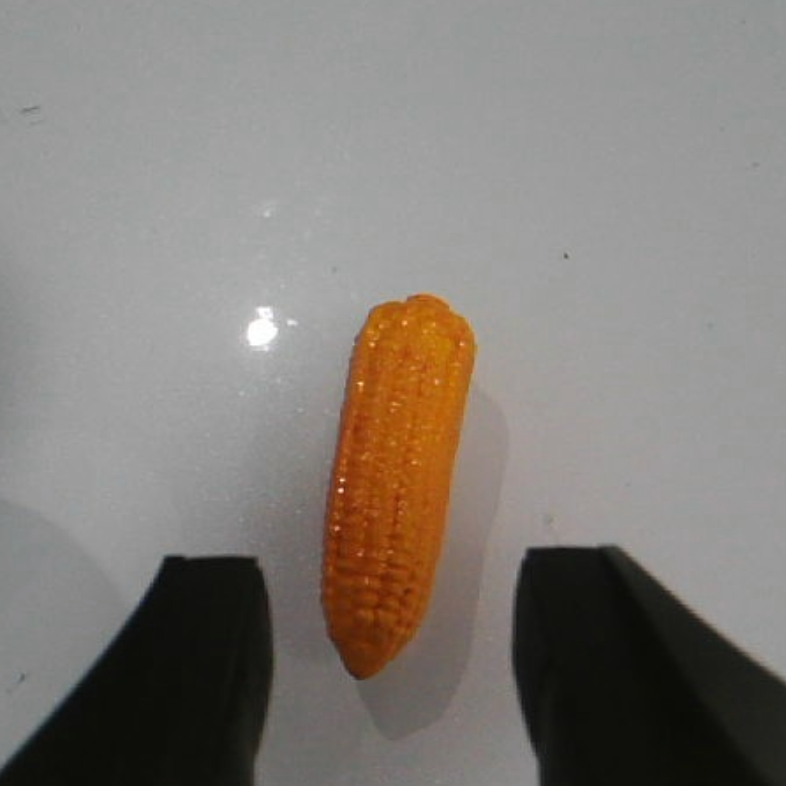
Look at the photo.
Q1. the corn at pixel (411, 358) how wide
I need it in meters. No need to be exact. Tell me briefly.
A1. The corn at pixel (411, 358) is roughly 0.04 meters across.

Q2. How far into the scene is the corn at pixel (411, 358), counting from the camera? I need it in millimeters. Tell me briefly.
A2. In this image, the depth of the corn at pixel (411, 358) is roughly 307 millimeters.

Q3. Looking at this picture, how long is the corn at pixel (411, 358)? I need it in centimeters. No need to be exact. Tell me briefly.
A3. Measured along its longest side, the corn at pixel (411, 358) is about 14 centimeters.

